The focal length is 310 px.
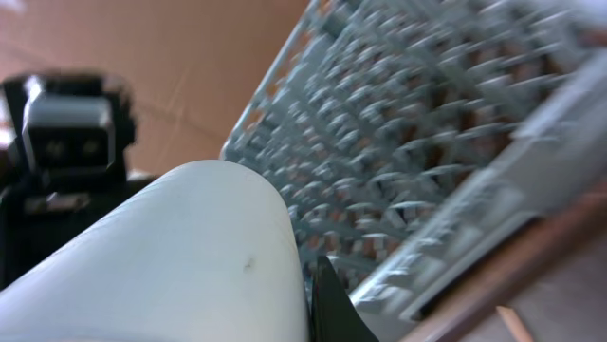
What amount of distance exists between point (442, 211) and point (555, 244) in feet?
0.347

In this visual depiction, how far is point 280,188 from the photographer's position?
0.585 m

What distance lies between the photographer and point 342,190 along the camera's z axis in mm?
444

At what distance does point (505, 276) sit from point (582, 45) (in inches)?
8.09

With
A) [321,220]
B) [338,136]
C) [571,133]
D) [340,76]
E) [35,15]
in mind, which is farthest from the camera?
[35,15]

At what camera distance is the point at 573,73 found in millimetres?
260

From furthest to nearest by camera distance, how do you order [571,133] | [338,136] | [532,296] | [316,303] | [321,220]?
[338,136] → [321,220] → [532,296] → [571,133] → [316,303]

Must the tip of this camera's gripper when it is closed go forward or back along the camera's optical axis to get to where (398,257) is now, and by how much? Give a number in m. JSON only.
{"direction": "forward", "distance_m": 0.145}

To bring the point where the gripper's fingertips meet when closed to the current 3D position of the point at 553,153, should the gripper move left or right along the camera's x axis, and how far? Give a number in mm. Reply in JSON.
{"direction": "right", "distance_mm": 175}

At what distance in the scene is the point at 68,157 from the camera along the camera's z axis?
0.196m

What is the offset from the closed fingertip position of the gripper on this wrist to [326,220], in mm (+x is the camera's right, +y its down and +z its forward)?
(38, 40, 358)

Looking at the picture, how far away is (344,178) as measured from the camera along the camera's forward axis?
450mm

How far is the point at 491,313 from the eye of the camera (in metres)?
0.261

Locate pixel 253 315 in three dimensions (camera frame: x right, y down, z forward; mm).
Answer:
(-9, 28, 58)

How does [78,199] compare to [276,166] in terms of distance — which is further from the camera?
[276,166]

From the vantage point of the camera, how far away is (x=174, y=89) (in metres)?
0.769

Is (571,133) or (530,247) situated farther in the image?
(530,247)

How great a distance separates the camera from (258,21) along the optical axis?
73.7 cm

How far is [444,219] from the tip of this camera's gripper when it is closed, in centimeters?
16.5

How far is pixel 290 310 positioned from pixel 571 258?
27.2 cm

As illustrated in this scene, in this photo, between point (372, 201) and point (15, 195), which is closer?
point (15, 195)

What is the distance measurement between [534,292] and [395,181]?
0.552 feet

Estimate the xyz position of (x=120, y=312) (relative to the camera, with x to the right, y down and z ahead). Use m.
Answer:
(-0.030, 0.024, 0.051)

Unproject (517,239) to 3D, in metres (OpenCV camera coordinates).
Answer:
(0.188, 0.061, 0.264)

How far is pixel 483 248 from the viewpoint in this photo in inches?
10.29

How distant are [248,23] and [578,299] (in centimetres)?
75.0

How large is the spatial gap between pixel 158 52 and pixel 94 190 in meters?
0.597
